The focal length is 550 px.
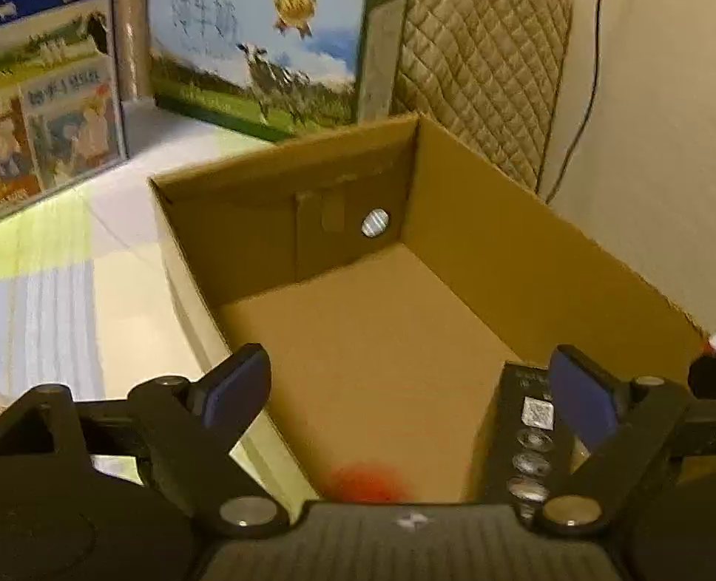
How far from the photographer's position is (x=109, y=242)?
0.47 m

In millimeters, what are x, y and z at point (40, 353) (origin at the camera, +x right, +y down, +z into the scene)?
(-245, 55, 375)

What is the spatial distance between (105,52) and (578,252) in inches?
17.81

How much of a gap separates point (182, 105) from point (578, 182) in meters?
0.69

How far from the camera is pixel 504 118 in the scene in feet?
2.83

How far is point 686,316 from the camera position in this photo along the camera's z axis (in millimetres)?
265

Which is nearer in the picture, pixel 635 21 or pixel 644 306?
pixel 644 306

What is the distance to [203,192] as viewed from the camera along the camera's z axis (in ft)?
1.14

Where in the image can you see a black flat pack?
[530,439]

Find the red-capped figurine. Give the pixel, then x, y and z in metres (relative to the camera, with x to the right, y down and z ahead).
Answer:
[365,483], at (0.003, 0.123, 0.335)

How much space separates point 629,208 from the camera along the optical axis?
0.84 meters

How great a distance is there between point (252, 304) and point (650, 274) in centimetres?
70.4

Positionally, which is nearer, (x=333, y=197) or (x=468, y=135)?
(x=333, y=197)

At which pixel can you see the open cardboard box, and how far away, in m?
[545,210], 0.333 m

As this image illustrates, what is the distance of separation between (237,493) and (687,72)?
32.87 inches

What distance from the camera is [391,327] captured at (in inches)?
16.86

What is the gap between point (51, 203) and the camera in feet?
1.62

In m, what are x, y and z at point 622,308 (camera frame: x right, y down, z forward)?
(0.157, 0.014, 0.303)

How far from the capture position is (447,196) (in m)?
0.42

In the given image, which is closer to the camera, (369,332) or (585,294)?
(585,294)
